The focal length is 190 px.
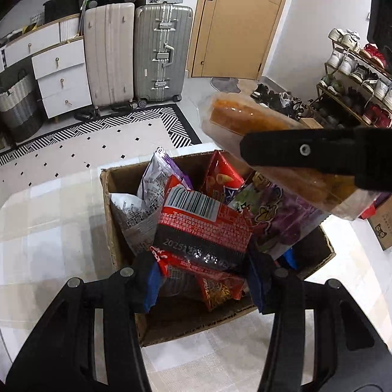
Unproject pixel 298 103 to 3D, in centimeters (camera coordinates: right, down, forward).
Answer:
(114.2, -103.7, 167.1)

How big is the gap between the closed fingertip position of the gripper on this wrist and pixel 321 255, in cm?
15.8

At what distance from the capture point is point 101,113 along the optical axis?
4.337 feet

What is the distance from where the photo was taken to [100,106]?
1.31 meters

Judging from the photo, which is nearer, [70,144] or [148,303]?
[148,303]

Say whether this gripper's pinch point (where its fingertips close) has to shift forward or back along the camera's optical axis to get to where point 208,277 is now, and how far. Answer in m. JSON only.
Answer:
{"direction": "back", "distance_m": 0.038}

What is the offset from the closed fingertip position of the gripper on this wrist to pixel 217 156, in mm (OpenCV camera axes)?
(20, -78, 90)

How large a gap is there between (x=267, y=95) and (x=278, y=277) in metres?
2.24

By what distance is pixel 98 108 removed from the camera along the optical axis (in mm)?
1332

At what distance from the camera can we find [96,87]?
3.762ft

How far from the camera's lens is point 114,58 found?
101.5 cm

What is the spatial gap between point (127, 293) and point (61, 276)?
0.778ft

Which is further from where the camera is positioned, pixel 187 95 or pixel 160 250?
pixel 187 95

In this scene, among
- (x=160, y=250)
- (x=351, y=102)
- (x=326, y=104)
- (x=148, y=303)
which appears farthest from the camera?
(x=326, y=104)

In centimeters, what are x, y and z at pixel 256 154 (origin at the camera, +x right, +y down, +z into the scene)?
(3.1, -2.1, 9.0)

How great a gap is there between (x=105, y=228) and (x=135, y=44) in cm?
142.1

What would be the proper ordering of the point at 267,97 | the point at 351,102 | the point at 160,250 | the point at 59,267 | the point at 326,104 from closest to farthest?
the point at 160,250, the point at 59,267, the point at 351,102, the point at 326,104, the point at 267,97

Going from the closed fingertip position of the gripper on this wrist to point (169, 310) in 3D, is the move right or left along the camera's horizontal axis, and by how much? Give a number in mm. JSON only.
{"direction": "left", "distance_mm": 42}

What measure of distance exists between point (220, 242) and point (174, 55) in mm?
1580

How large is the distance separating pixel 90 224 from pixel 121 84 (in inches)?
56.73

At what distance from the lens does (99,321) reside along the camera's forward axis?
0.599ft

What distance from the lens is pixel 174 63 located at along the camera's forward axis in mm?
1233

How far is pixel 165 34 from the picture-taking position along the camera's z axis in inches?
38.15

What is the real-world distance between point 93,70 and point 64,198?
4.355 ft

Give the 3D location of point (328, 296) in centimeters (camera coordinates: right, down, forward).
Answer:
(5.3, 4.2, 5.3)

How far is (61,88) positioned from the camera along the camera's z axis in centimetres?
98.2
